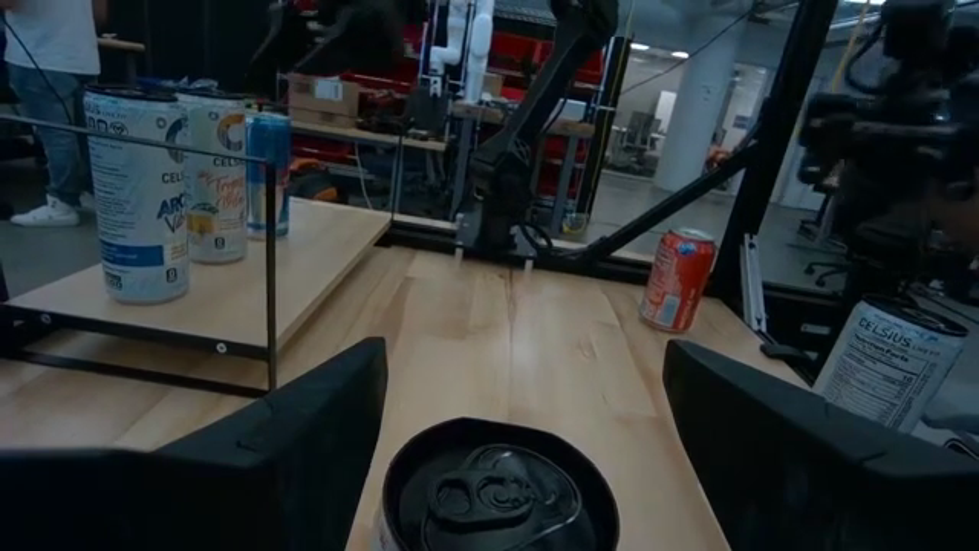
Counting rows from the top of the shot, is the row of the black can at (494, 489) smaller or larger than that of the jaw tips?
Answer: Larger
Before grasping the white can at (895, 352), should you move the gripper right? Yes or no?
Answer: Yes
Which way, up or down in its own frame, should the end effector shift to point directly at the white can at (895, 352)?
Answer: Down
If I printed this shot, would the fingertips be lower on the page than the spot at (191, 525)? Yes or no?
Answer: No
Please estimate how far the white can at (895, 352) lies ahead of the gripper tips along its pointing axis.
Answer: 6.5 in
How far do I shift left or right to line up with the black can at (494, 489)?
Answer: Left: 0.4 in
